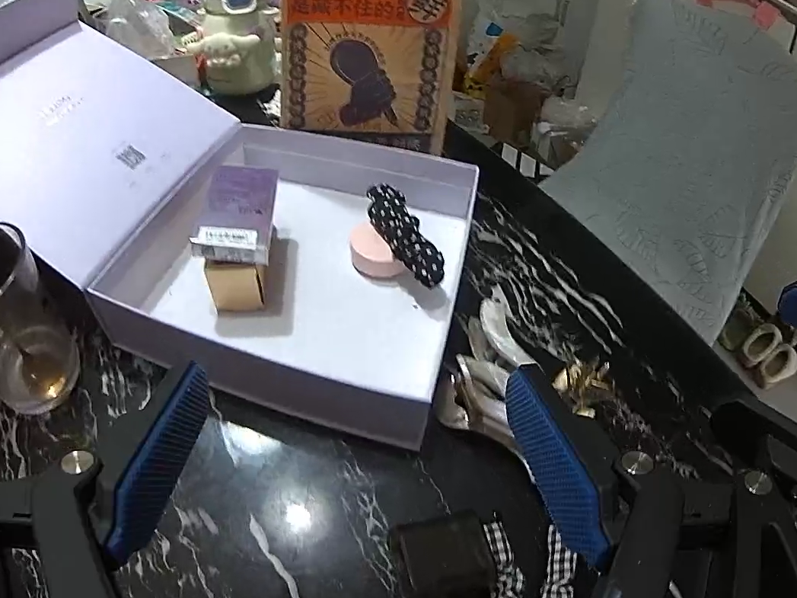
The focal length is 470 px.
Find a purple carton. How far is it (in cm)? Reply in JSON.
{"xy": [234, 229], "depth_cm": 29.6}
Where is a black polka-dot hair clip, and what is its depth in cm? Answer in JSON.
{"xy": [390, 219], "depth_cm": 34.0}
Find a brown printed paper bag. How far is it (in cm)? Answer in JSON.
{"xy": [369, 2], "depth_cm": 34.5}
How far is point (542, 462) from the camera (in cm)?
8.8
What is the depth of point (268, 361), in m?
0.238
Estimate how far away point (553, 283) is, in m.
0.358
